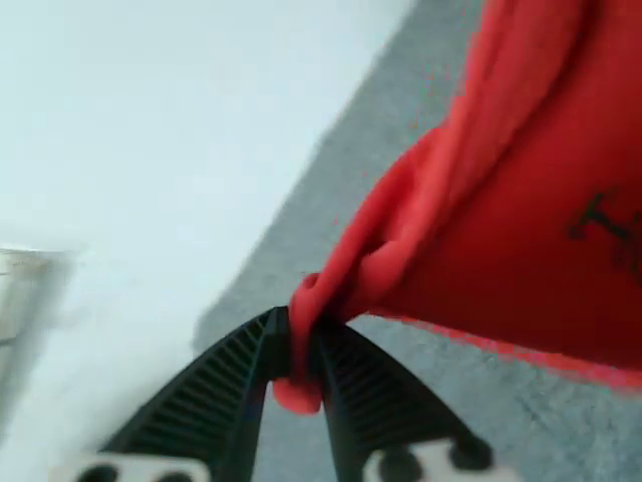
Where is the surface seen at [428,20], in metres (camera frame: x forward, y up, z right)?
(0.461, 0.224, 0.111)

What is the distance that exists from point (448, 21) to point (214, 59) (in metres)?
0.24

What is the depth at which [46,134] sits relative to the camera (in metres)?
0.45

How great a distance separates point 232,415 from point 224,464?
12 millimetres

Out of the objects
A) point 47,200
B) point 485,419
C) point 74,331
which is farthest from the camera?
point 74,331

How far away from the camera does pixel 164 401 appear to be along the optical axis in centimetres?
9.2

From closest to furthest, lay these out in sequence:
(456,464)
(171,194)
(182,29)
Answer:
(456,464)
(182,29)
(171,194)

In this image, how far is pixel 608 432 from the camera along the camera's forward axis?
27.9cm

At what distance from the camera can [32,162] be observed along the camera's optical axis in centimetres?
45.8

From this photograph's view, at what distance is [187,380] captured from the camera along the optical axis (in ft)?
0.32

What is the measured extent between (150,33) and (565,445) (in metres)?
0.47

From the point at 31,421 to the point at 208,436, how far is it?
0.73 meters

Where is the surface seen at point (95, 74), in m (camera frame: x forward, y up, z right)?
(0.430, 0.158, -0.211)

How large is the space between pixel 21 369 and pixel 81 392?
100 mm

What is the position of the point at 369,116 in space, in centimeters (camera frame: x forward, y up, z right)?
(50.0, 13.8, 5.6)

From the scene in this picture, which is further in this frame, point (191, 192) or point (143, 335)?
point (143, 335)

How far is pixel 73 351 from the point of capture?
24.34 inches

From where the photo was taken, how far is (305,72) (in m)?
0.53

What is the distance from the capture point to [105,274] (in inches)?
22.40

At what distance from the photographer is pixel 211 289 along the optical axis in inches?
26.06

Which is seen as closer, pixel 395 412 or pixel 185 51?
pixel 395 412

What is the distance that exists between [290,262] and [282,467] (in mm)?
231

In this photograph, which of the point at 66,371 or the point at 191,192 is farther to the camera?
the point at 66,371
